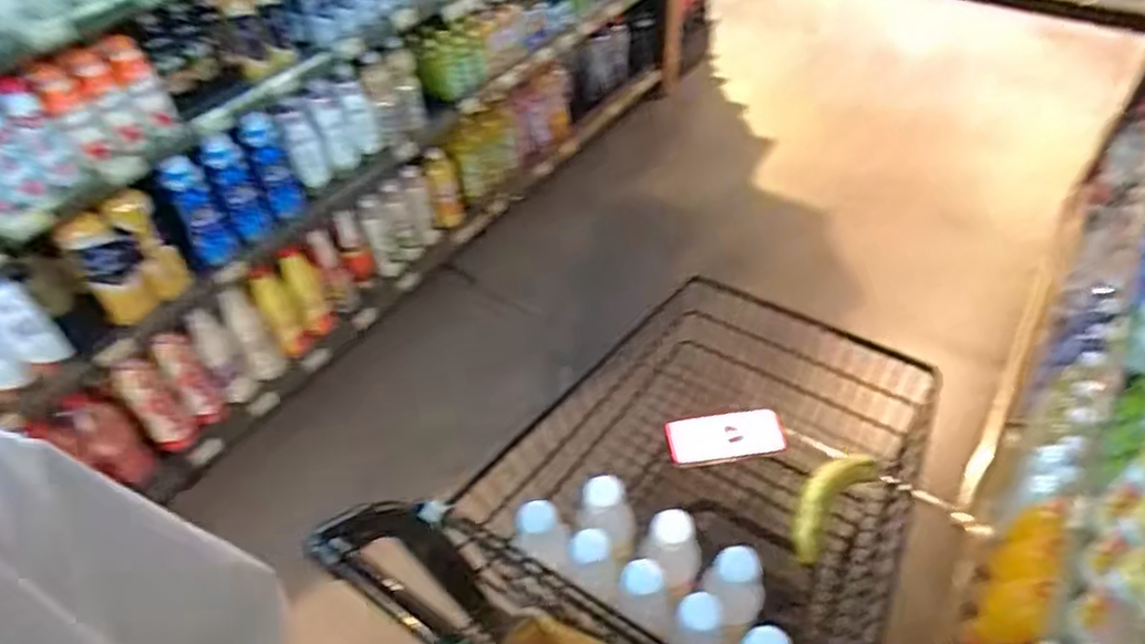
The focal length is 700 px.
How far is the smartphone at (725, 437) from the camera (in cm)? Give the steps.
Edge pixels: (668, 446), (782, 428)
Physical size across the view ≈ 17.1 cm
Size in pixels = √((782 - 668)² + (446 - 428)²) = 115 px
Depth = focal length · physical size / size in pixels = 700 · 17.1 / 115 = 104.1 cm
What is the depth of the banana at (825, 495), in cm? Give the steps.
Edge pixels: (874, 457), (797, 559)
Physical size across the view ≈ 16.6 cm
Size in pixels = √((874 - 797)² + (559 - 457)²) = 128 px
Depth = focal length · physical size / size in pixels = 700 · 16.6 / 128 = 90.8 cm
